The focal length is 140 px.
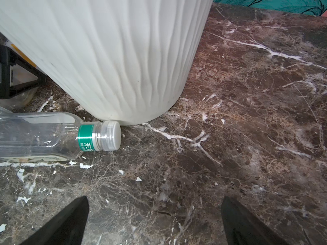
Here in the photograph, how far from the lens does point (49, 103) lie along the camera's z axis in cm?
24.6

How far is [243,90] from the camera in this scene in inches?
10.48

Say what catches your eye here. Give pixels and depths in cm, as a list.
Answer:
- green-banded bottle (33, 135): 16.3 cm

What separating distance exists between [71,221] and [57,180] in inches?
6.49

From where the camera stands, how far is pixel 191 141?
0.735ft

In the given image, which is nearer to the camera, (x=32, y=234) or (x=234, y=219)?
(x=234, y=219)

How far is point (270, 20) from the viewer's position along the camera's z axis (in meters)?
0.349

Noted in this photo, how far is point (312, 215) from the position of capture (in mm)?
188

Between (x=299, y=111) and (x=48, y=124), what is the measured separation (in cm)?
39.0

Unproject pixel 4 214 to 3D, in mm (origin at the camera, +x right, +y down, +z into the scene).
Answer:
(-223, 121, 173)

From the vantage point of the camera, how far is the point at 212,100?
25.6 cm

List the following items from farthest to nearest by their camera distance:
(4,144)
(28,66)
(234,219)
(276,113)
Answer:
(276,113) > (28,66) > (4,144) > (234,219)

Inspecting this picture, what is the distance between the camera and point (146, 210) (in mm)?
182

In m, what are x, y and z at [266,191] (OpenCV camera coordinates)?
(0.141, 0.089, 0.198)

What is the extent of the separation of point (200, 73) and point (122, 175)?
0.228 m

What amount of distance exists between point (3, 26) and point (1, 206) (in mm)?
232

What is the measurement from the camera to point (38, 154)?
161mm

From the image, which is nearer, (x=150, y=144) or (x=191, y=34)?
(x=191, y=34)
